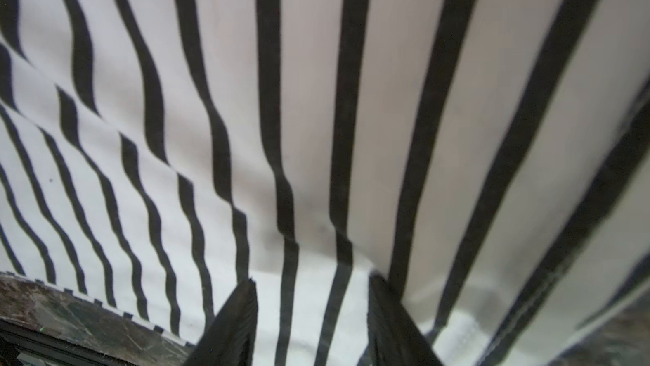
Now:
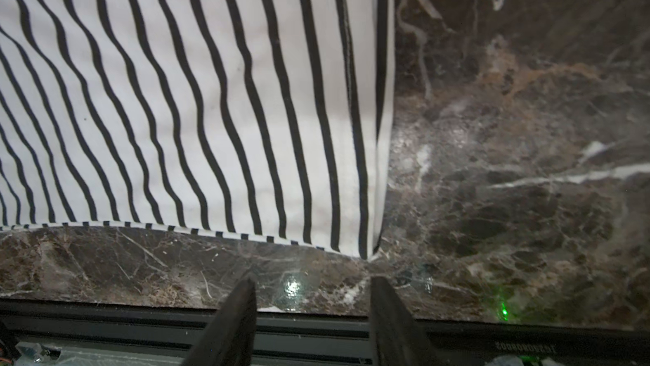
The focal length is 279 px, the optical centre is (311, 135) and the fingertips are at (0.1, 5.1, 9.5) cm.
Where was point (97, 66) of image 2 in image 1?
[67, 131]
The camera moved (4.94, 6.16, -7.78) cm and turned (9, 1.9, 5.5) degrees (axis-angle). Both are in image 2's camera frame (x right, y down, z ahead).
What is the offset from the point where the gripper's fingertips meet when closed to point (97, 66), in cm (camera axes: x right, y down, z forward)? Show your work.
In image 1: (67, 131)
Lens distortion: small
With the camera's turn undone = (67, 131) rotated by (-9, -1.9, -5.5) degrees = (49, 201)
Shift in y = 201 − 66 = 135 px
Pixels from centre = 201 − 135 = 66 px
Depth = (focal length × move down − pixels from centre × move ahead) ÷ shift = (279 × 6.16 − 66 × (-7.78)) ÷ 135 = (1718.64 − (-513.48)) ÷ 135 = 2232.12 ÷ 135 = 16.5 cm
Right of the camera ≈ -12.7 cm
Down from the camera ≈ -3.8 cm
From the fingertips = (right, down, depth) − fingertips = (-12.7, -3.8, 16.5) − (0.1, 5.1, 9.5) = (-12.8, -8.9, 7.0) cm
If I closed now, would that point be between the fingertips? no
